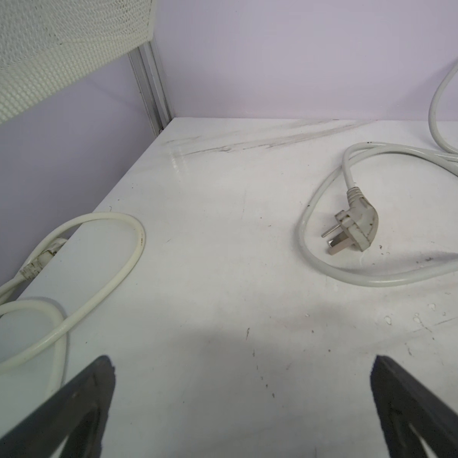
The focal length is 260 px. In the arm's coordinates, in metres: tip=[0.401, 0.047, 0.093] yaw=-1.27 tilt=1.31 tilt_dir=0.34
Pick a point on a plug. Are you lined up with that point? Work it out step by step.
Plug: at (357, 221)
Spot straight below the gripper: (259, 429)
Offset right in the picture ~ 0.083 m
Offset up in the picture ~ 0.111 m
Picture right, in the arm's axes = (cos(yaw), sin(yaw)) = (cos(-1.27), sin(-1.27)) = (0.296, -0.955)
Picture up, in the arm's axes = (-sin(yaw), cos(yaw)) = (0.955, 0.296)
Move = offset right * picture right + offset up * picture up = 0.083 * (0.296, -0.955) + 0.111 * (0.955, 0.296) = (0.131, -0.046) m
Goal = tip + move = (0.401, 0.047) + (0.131, -0.046) = (0.532, 0.001) m
Length of the move = sqrt(0.131**2 + (-0.046)**2) = 0.139 m
Lined up (within 0.02 m)? 0.139 >= 0.02, so no
